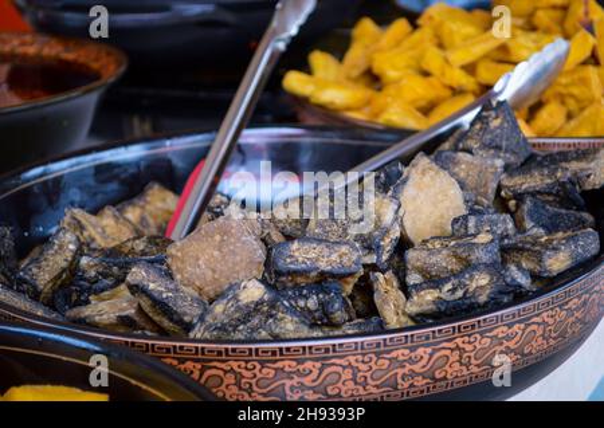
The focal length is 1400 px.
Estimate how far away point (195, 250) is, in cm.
70.1
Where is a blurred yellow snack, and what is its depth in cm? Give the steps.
Pixel: (473, 48)
Opposite edges: (448, 61), (504, 39)
Span in the image = sqrt((504 - 448)^2 + (61 - 39)^2) = 60 px
True span ≈ 4.3 cm
Depth = focal length * true span / span in the image = 1400 * 4.3 / 60 = 100.3 cm
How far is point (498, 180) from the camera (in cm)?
79.0
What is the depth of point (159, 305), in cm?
67.6
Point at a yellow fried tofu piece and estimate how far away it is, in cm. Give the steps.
Pixel: (419, 91)
Opposite edges: (384, 90), (451, 91)
Span in the image = sqrt((451 - 384)^2 + (91 - 90)^2) = 67 px
True span ≈ 4.9 cm
Depth = focal length * true span / span in the image = 1400 * 4.9 / 67 = 102.4 cm
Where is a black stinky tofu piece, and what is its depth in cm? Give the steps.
Pixel: (251, 315)
Opposite edges: (200, 319), (304, 317)
Span in the image = sqrt((304 - 200)^2 + (319 - 317)^2) = 104 px
True span ≈ 4.9 cm
Depth = focal length * true span / span in the image = 1400 * 4.9 / 104 = 66.0 cm
